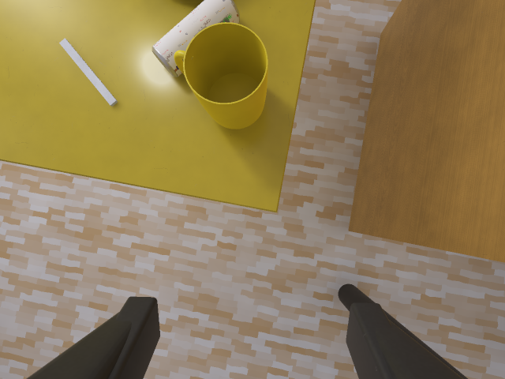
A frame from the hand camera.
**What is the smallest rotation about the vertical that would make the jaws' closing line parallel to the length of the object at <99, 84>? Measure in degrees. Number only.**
48

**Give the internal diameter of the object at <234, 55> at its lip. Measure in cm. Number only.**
9.5

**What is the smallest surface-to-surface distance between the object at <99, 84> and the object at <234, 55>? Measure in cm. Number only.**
12.4

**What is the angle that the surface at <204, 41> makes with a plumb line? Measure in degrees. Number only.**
0

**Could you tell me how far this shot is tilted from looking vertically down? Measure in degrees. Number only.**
5

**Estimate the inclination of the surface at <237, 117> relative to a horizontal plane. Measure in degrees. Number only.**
88

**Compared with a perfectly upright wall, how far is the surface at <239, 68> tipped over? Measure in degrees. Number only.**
5

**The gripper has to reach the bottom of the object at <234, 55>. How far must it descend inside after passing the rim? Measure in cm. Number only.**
11.6

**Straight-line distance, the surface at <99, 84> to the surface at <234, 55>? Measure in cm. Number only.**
22.4

